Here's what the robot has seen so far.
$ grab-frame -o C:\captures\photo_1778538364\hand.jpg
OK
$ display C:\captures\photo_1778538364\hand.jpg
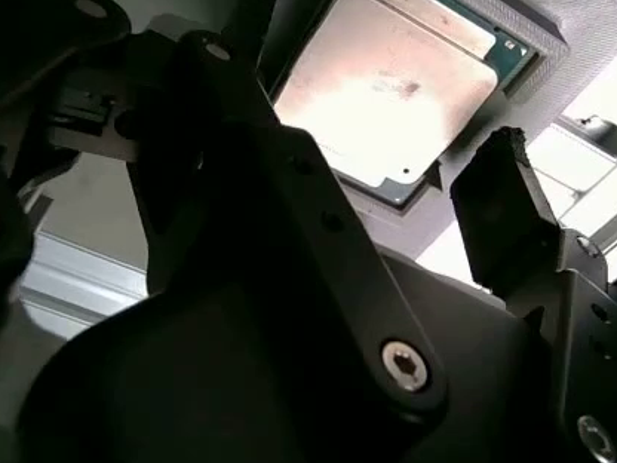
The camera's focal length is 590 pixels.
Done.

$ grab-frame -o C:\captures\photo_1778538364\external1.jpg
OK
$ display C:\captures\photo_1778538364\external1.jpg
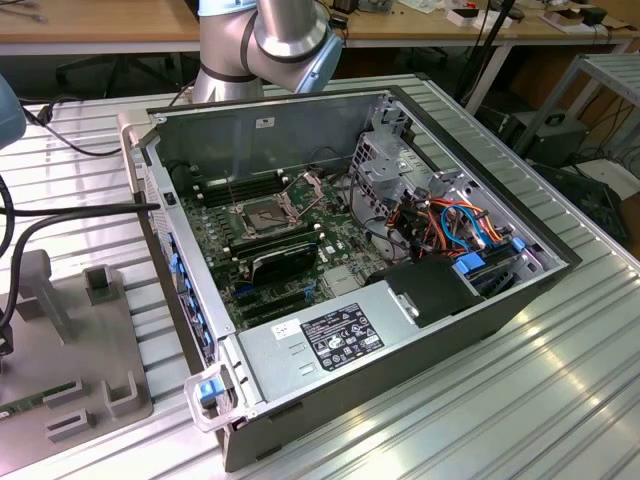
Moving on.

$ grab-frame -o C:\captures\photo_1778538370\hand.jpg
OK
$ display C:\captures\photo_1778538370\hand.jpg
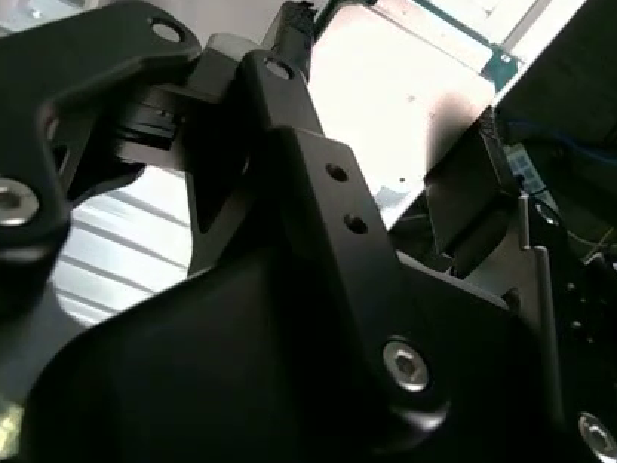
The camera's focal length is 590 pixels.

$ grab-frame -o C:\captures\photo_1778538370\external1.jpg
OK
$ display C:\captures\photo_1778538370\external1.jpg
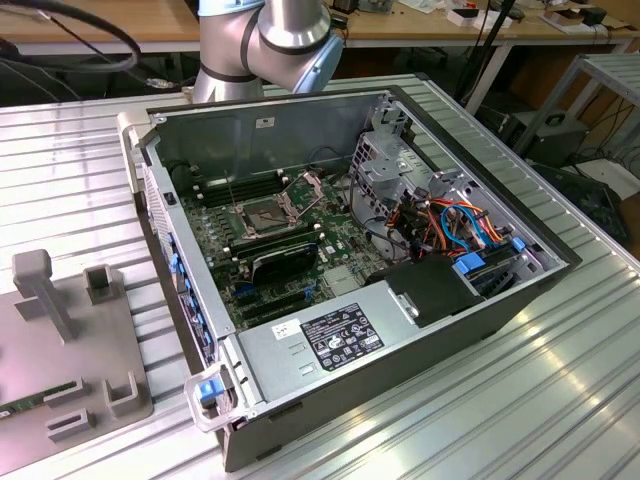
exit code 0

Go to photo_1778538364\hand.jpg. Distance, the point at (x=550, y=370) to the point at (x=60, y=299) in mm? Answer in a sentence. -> The direct distance between the point at (x=550, y=370) and the point at (x=60, y=299) works out to 189 mm.
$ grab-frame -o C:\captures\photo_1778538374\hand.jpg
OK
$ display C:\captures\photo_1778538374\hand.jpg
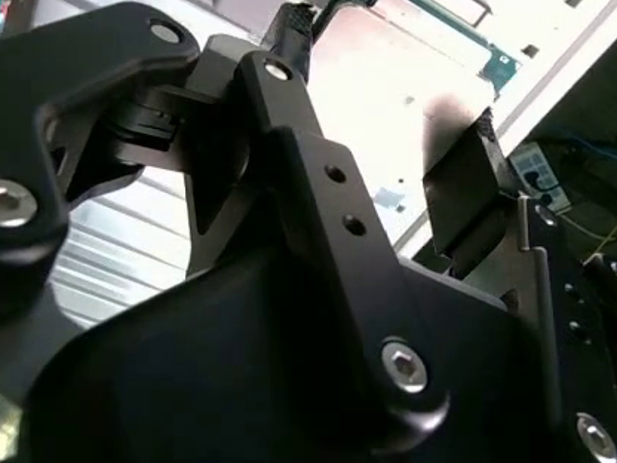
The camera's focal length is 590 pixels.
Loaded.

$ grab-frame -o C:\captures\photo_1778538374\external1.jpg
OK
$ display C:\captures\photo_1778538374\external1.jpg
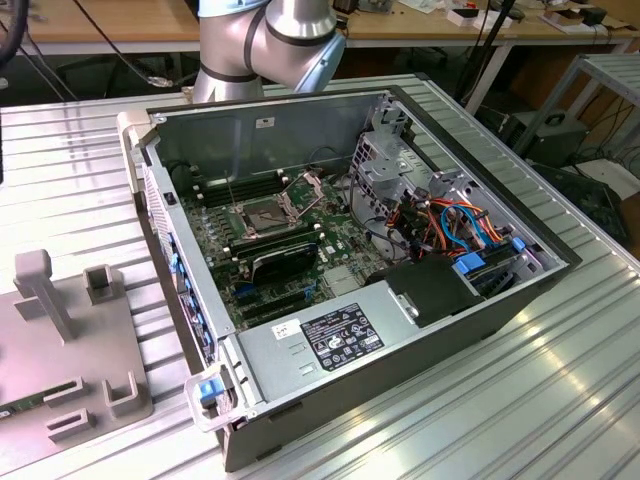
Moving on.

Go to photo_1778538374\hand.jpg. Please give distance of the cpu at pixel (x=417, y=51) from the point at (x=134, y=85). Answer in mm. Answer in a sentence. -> The vector from the cpu at pixel (x=417, y=51) to the point at (x=134, y=85) has a length of 68 mm.
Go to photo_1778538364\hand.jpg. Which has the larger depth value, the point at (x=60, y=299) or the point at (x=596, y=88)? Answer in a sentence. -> Measured from the camera, the farther of the point at (x=60, y=299) and the point at (x=596, y=88) is the point at (x=60, y=299).
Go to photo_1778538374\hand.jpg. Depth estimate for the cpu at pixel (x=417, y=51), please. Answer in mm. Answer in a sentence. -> The scene depth at the cpu at pixel (x=417, y=51) is 135 mm.
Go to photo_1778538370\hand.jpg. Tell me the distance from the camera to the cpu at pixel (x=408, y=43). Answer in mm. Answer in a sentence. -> The cpu at pixel (x=408, y=43) lies at roughly 131 mm from the camera.
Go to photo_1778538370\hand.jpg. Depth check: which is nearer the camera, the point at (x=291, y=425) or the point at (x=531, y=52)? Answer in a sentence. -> Between the point at (x=291, y=425) and the point at (x=531, y=52), the one that comes first in depth is the point at (x=291, y=425).
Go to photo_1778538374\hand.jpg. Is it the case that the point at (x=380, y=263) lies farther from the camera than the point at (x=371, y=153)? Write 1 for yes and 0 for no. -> 0
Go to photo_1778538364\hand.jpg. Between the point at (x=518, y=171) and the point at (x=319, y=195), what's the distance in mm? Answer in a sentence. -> The direct distance between the point at (x=518, y=171) and the point at (x=319, y=195) works out to 68 mm.
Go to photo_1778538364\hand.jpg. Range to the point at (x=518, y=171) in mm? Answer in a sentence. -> The point at (x=518, y=171) appears at a camera distance of 134 mm.
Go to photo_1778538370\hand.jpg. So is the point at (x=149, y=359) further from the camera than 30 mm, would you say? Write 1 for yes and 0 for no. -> 1
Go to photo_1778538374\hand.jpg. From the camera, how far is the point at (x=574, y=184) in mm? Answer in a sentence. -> The depth of the point at (x=574, y=184) is 1413 mm.
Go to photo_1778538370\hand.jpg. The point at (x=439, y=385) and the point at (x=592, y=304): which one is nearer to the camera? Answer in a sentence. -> Of the point at (x=439, y=385) and the point at (x=592, y=304), the camera is closer to the point at (x=439, y=385).
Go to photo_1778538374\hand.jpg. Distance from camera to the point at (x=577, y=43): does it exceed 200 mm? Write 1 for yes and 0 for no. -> 1
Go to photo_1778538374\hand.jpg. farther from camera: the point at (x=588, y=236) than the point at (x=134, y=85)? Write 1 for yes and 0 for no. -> 1
